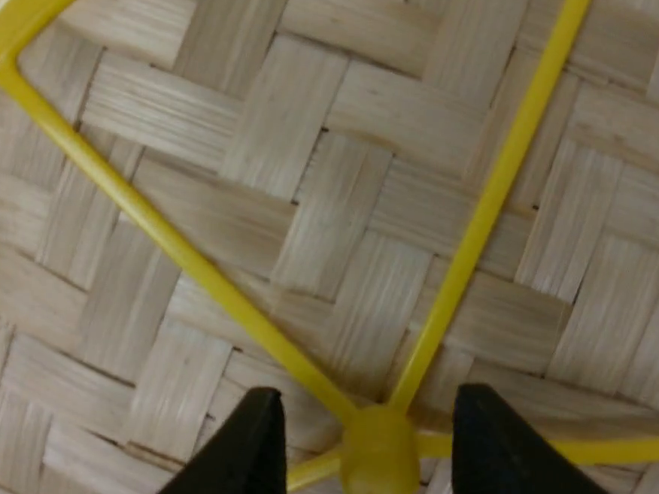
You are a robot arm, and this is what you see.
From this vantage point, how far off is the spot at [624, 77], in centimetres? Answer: Maybe 12.5 cm.
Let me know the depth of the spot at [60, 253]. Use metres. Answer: Roughly 0.128 m.
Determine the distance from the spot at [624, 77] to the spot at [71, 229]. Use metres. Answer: Roughly 0.105 m.
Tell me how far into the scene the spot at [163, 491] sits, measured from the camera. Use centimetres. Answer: Close to 8.3 cm.
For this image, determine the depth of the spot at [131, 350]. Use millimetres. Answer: Estimated at 133 mm.
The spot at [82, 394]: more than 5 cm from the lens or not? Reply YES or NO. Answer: YES
